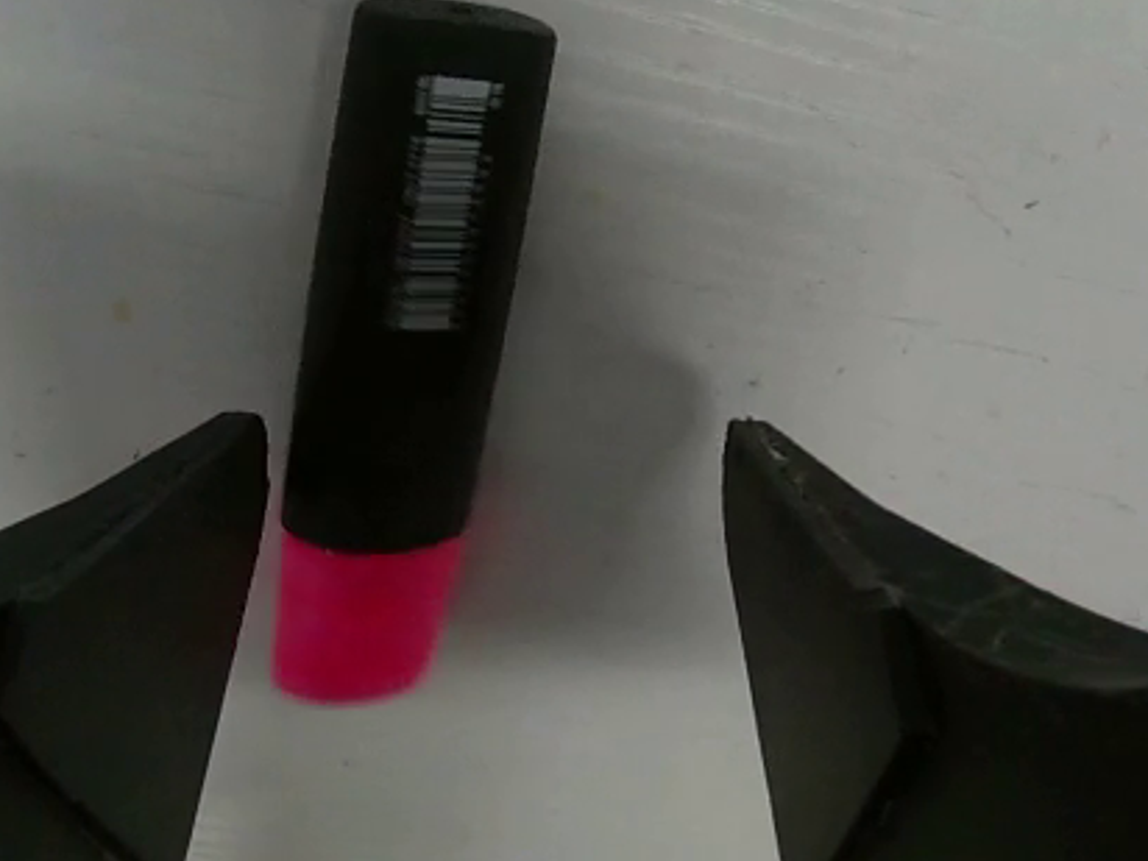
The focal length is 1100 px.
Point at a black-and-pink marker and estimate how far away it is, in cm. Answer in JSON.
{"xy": [447, 79], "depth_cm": 12.4}
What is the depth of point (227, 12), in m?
0.13
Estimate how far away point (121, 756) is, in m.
0.10
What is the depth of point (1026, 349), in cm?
16.2
